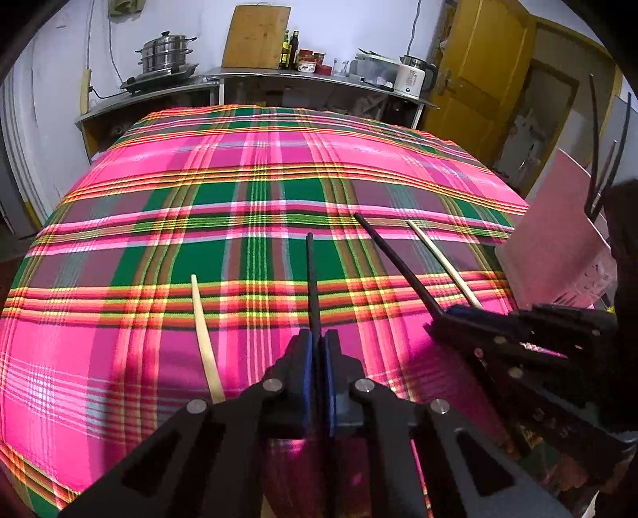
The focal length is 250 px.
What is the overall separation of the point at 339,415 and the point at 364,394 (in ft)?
0.037

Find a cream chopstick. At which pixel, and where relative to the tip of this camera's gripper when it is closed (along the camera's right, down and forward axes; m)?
(205, 339), offset (-0.057, -0.001, -0.015)

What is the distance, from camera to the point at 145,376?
9.6 cm

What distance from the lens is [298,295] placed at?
14.3cm

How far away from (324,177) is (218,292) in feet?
0.496

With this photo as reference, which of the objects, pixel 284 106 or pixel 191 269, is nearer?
pixel 191 269

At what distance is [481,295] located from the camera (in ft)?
0.543

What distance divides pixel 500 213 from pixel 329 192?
27.3 cm

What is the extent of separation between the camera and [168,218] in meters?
0.164

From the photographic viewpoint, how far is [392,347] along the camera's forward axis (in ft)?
0.430

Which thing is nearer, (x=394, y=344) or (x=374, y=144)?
(x=394, y=344)

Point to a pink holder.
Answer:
[558, 238]

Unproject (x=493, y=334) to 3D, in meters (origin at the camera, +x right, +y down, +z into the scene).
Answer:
(0.094, 0.032, 0.102)

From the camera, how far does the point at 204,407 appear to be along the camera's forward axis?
0.211ft

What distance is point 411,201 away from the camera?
0.226 metres

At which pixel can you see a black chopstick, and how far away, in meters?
[311,279], 0.151 meters

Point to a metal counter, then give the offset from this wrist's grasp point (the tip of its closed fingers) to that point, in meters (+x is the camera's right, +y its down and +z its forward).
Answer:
(266,71), offset (-0.225, -0.966, 0.695)

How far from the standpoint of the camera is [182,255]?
0.146 metres

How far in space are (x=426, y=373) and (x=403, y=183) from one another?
203mm

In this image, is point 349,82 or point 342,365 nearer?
point 342,365

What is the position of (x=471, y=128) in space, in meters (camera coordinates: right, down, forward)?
(1.073, -1.000, 1.210)
